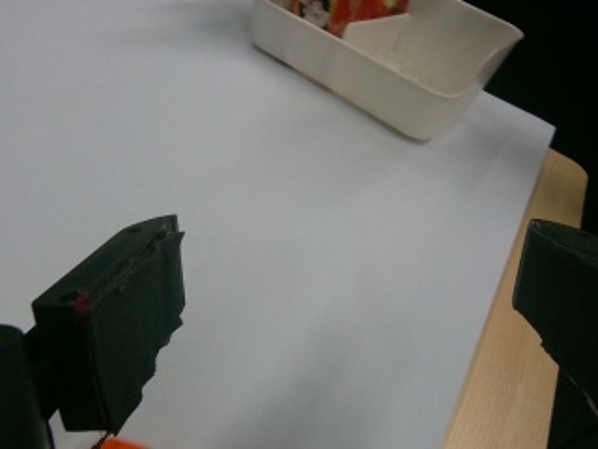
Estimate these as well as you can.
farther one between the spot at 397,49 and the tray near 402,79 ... the spot at 397,49
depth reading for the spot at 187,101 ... 318 mm
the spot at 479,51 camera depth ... 399 mm
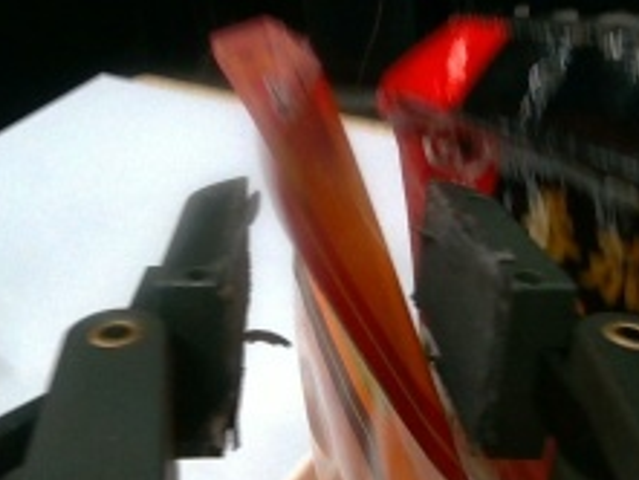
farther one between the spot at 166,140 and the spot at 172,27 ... the spot at 172,27
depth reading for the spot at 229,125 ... 623 mm
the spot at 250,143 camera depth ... 589 mm
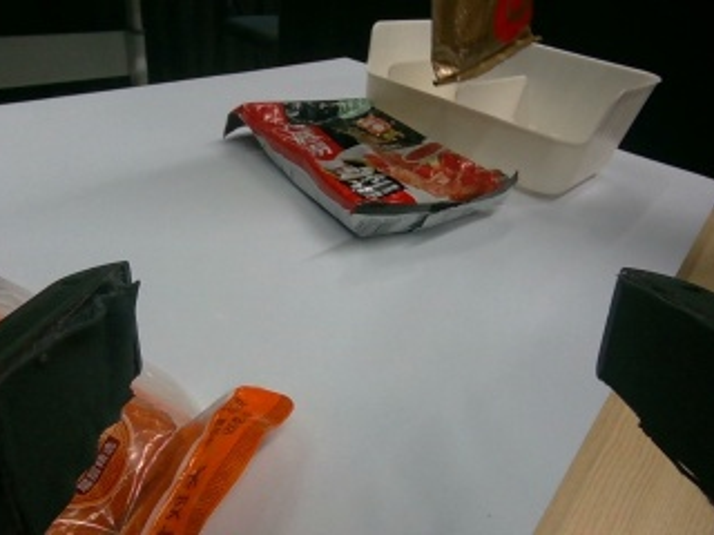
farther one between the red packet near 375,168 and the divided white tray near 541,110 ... the divided white tray
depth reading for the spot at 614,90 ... 456 mm
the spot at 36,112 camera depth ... 404 mm
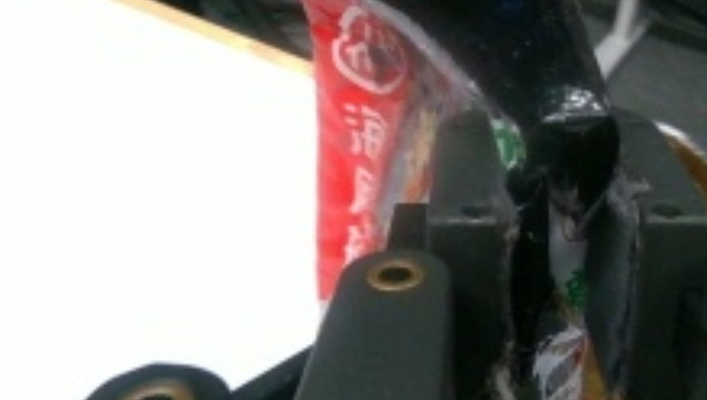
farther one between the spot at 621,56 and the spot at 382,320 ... the spot at 621,56
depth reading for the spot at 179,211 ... 430 mm
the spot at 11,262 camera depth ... 407 mm
